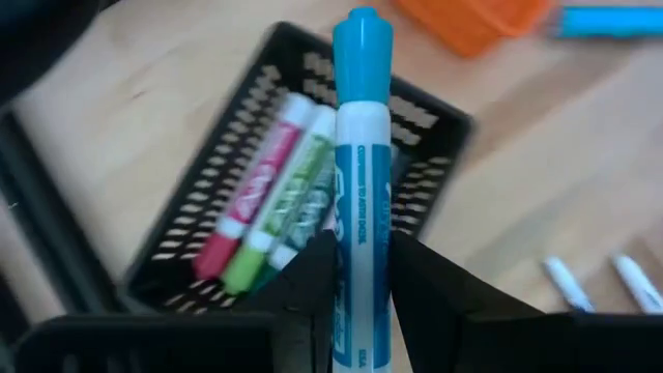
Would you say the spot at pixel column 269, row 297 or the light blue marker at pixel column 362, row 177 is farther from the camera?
the light blue marker at pixel column 362, row 177
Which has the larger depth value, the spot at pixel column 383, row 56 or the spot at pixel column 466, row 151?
I'd go with the spot at pixel column 466, row 151.
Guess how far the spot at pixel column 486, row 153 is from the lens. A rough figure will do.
Its depth is about 214 millimeters.
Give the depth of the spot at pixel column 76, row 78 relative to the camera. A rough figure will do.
It's about 221 millimeters away.
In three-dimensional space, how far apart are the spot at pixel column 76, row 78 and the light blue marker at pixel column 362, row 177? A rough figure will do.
Roughly 230 millimeters in a straight line.
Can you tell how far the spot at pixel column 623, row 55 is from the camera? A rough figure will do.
That's 221 millimeters.
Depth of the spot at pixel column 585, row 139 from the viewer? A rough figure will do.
Approximately 215 millimeters.
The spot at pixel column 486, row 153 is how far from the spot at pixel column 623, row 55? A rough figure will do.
About 116 millimeters apart.
